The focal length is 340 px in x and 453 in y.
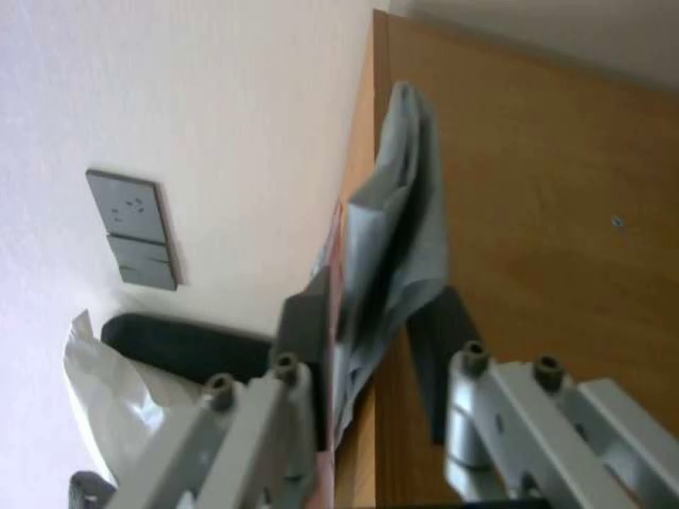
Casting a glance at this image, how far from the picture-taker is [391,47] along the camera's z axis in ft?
0.85

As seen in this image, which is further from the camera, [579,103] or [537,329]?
[579,103]

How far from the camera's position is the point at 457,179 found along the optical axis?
196 mm

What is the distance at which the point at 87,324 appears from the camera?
56.9 cm

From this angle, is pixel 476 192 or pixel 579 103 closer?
pixel 476 192

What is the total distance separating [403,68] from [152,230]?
38.8 centimetres

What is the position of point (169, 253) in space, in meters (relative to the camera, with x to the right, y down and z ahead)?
(-0.250, -0.002, 0.502)

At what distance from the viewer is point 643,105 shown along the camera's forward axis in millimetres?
300

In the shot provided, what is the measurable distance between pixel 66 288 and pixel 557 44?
2.406 feet

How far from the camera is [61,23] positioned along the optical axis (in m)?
0.32

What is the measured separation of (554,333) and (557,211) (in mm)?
70

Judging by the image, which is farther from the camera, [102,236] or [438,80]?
[102,236]

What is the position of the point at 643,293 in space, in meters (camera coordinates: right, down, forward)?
(0.162, 0.015, 0.180)

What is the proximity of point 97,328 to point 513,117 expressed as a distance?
0.72 metres

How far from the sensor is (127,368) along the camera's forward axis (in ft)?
1.95

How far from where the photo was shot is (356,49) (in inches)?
12.36

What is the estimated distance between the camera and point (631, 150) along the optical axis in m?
0.26
